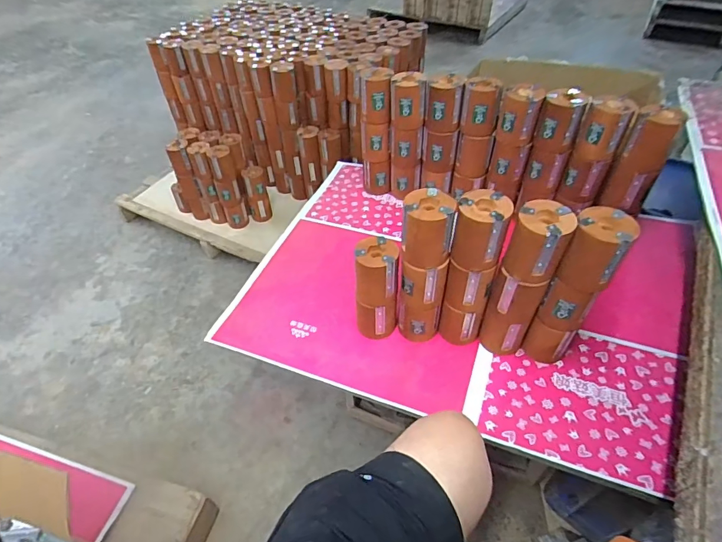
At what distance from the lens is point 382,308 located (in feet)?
2.533

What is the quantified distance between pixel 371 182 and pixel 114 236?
1199 millimetres

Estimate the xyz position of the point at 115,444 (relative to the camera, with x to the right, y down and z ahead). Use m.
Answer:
(-0.682, 0.482, 1.141)

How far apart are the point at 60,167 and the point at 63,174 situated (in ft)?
0.282

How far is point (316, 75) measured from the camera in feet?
4.597

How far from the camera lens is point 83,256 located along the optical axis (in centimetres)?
165.4

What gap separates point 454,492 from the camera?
1.633 feet

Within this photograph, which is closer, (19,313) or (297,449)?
(297,449)

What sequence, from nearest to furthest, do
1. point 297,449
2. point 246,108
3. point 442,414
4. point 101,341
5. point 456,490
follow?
point 456,490, point 442,414, point 297,449, point 101,341, point 246,108

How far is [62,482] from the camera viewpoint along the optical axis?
68.5 cm

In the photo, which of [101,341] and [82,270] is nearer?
[101,341]

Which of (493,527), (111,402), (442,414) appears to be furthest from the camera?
(111,402)

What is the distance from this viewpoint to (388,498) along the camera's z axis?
1.540ft

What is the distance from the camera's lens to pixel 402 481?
0.490m

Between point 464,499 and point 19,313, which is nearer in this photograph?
point 464,499

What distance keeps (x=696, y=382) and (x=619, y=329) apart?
0.391 m

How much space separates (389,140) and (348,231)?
0.788 ft

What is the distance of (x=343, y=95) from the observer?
1.407 m

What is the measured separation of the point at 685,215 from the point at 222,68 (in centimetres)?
152.6

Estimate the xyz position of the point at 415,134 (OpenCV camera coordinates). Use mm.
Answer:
(126, -317, 1014)

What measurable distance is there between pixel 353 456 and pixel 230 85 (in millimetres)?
1311

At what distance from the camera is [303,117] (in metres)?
1.514

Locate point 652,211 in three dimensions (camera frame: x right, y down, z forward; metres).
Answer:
(0.917, -0.186, 1.373)
